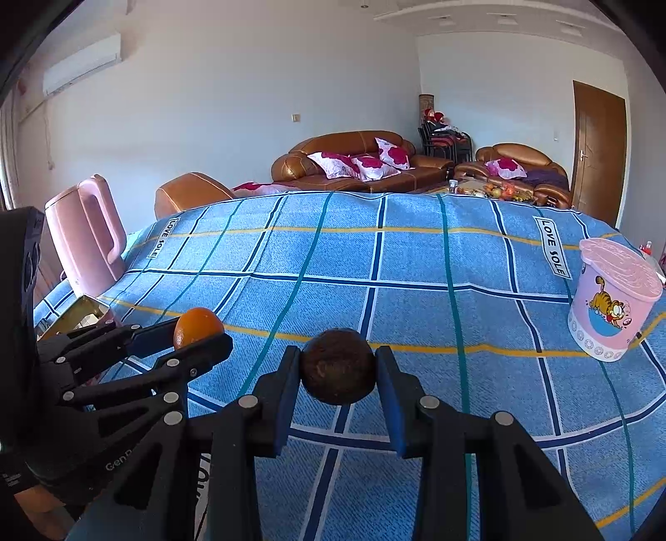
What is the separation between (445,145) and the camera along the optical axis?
298.1 centimetres

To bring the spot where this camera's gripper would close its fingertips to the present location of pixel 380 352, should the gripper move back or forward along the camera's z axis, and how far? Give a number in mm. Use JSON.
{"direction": "back", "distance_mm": 19}

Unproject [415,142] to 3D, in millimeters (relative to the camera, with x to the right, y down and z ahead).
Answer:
(1290, -2346, 3536)

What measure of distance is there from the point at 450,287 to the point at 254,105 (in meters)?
2.627

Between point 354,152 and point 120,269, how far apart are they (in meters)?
2.657

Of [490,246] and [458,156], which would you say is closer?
[490,246]

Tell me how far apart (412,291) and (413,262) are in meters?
0.042

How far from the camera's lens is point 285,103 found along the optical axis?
2.135 m

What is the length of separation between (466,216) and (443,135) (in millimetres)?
3674

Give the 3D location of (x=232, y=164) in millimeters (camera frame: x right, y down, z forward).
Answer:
(-989, -1163, 2088)

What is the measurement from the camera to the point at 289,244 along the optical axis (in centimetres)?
31.1

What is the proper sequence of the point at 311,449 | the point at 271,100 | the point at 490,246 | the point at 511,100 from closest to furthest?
the point at 311,449 < the point at 490,246 < the point at 271,100 < the point at 511,100

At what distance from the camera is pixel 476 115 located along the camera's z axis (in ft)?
9.216

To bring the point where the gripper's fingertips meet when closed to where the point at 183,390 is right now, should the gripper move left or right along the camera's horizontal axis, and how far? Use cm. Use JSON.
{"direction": "left", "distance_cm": 7.2}

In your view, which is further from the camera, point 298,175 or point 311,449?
point 298,175

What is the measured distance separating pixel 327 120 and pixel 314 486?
10.352 feet

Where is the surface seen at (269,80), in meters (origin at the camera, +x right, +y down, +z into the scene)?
(-0.678, -2.083, 1.895)

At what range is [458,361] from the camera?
0.168 metres

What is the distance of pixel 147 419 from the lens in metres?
0.066

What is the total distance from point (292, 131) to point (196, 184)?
1710 mm

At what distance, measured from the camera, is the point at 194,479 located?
0.166ft

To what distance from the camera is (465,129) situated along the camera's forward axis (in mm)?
3073

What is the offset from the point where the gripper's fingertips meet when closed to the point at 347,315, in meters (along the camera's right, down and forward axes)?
(0.009, -0.011, 0.096)

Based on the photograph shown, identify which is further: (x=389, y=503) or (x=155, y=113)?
(x=155, y=113)

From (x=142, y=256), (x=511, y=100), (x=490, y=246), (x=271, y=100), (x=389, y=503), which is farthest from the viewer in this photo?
(x=511, y=100)

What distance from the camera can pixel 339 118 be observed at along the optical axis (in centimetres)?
259.6

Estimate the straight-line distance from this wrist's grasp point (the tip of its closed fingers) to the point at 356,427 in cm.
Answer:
5.2
